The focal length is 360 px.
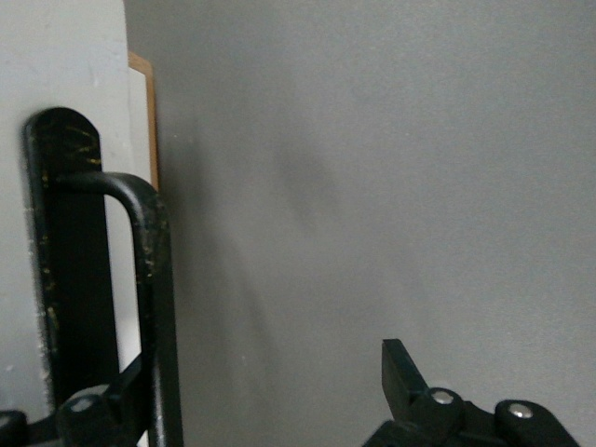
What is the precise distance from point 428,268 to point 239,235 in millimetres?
141

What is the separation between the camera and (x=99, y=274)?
0.459ft

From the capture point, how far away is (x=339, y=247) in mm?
264

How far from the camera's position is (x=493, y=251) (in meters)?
0.244

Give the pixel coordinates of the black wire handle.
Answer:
[154, 280]

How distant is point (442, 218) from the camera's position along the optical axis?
248 millimetres

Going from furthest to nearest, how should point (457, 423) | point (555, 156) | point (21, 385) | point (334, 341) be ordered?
1. point (334, 341)
2. point (555, 156)
3. point (21, 385)
4. point (457, 423)

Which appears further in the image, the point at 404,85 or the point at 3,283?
the point at 404,85

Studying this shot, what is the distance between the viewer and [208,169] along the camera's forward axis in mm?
276

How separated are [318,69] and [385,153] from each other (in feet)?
0.244

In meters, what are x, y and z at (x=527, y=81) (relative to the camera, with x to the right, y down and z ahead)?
(0.144, -0.092, 0.226)

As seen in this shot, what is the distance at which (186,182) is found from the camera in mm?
282

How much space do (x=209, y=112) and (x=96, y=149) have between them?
0.465 ft

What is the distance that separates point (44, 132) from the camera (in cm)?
12.3

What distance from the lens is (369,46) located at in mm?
242

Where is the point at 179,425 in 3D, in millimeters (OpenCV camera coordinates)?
(-44, 71, 128)

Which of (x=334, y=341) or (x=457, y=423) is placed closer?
(x=457, y=423)

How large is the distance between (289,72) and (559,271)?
8.98 inches
